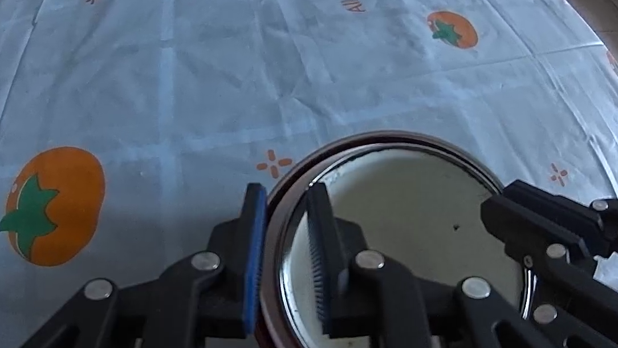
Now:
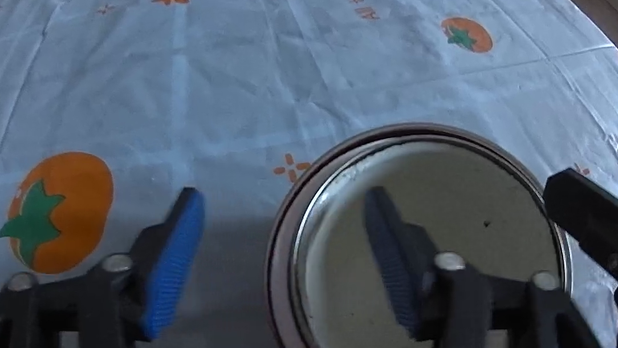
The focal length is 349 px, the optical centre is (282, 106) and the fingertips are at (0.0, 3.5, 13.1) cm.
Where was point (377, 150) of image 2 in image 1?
[356, 156]
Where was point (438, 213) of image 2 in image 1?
[411, 216]
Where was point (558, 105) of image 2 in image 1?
[539, 104]
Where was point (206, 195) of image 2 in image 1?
[192, 189]
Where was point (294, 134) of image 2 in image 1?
[277, 129]
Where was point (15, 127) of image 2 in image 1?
[8, 121]
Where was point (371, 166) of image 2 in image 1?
[351, 171]
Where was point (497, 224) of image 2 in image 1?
[465, 228]
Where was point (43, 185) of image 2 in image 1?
[38, 179]
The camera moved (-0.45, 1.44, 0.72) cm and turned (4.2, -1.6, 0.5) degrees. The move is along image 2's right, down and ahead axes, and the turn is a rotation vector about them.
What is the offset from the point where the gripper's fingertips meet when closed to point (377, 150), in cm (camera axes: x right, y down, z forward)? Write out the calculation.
Same point in image 1: (356, 156)
Lens distortion: small
With the camera's turn undone = (356, 156) rotated by (-4.2, 1.6, -0.5) degrees = (368, 182)
Disparity in y = 182 - 150 = 32 px
Pixels from centre = 182 - 106 = 76 px
Depth = (focal length * move down - pixels from centre * move ahead) / disparity = (349 * 1.44 - 76 * 0.72) / 32 = (502.56 - 54.72) / 32 = 447.84 / 32 = 14.0 cm
Right of the camera = (x - centre x) * depth / focal length = (377 - 282) * 14.0 / 349 = 3.8 cm
Down from the camera = (y - centre y) * depth / focal length = (150 - 106) * 14.0 / 349 = 1.8 cm
From the fingertips = (right, down, depth) - fingertips = (3.8, 1.8, 14.0) - (0.0, 3.5, 13.1) = (3.8, -1.7, 0.9) cm
Would the fingertips close on that exact spot? maybe
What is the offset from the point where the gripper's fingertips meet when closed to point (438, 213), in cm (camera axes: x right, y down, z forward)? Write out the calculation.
Same point in image 1: (411, 216)
Lens distortion: large, but it mostly cancels out here
With the camera's turn undone = (411, 216) rotated by (-4.2, 1.6, -0.5) degrees = (427, 245)
Disparity in y = 245 - 213 = 32 px
Pixels from centre = 245 - 106 = 139 px
Depth = (focal length * move down - pixels from centre * move ahead) / disparity = (349 * 1.44 - 139 * 0.72) / 32 = (502.56 - 100.08) / 32 = 402.48 / 32 = 12.6 cm
Right of the camera: about 6.3 cm
Down from the camera: about 4.3 cm
From the fingertips = (right, down, depth) - fingertips = (6.3, 4.3, 12.6) - (0.0, 3.5, 13.1) = (6.3, 0.8, -0.5) cm
Would the fingertips close on that exact spot? no
